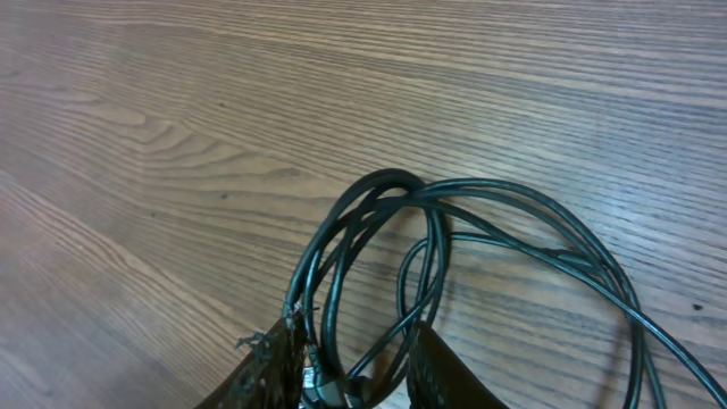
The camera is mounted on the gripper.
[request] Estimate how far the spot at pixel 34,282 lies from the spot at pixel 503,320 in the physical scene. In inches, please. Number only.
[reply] 18.5
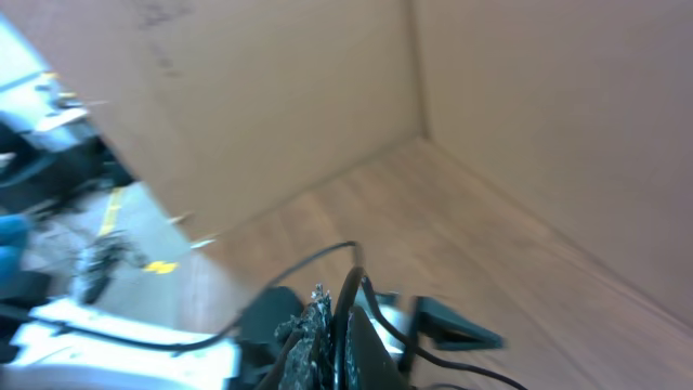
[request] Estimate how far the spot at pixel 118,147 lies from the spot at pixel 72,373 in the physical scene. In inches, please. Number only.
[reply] 24.6
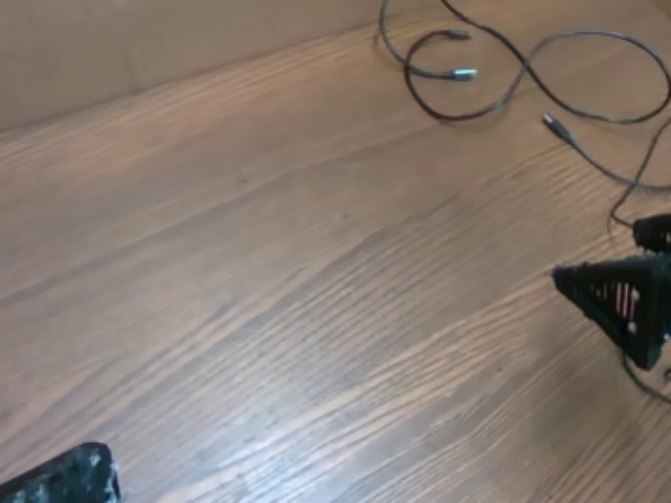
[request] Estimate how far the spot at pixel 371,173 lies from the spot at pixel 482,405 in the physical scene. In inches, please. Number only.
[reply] 10.6
